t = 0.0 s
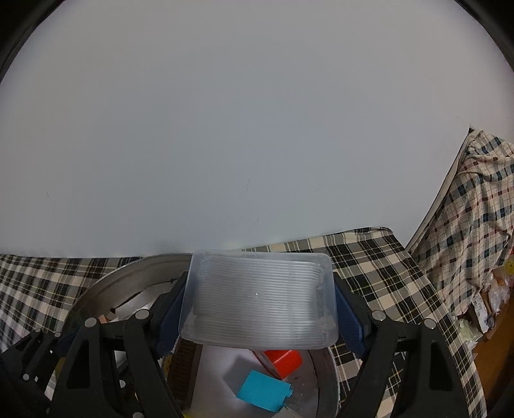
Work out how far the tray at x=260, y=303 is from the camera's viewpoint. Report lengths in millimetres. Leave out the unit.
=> 91
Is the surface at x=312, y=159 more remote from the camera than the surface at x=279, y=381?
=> yes
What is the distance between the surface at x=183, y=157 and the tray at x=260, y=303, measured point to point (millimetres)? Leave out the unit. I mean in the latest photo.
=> 185
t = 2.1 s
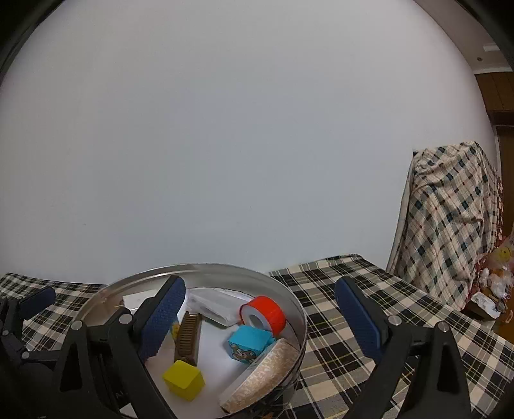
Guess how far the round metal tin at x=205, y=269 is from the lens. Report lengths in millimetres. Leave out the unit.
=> 304
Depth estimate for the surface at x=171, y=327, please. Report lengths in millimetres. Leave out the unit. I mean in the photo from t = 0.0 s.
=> 74
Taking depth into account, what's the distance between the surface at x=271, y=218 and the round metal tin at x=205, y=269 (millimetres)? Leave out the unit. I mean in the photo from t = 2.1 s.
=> 163
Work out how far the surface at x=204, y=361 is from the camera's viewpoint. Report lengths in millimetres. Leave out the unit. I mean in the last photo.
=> 176
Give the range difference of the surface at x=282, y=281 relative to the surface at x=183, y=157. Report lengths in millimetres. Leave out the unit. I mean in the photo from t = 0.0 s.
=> -109
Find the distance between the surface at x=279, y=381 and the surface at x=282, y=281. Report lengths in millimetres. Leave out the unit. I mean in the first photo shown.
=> 109
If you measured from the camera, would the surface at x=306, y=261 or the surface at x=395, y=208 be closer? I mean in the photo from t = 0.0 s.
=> surface at x=306, y=261
